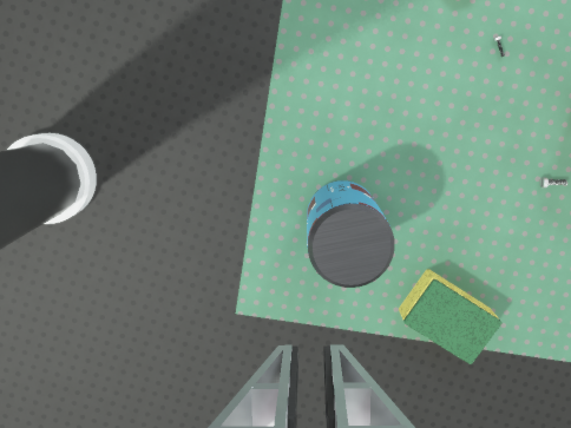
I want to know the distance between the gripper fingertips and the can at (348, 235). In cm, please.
Distance is 27.6 cm.

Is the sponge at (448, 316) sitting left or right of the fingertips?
Confirmed: right.

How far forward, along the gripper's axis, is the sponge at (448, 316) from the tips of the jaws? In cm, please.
34.3 cm along the approach axis.

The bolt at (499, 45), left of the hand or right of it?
My answer: right.

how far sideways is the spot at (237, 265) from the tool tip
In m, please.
Probably 0.078 m to the left.

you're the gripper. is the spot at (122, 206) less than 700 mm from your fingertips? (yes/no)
yes

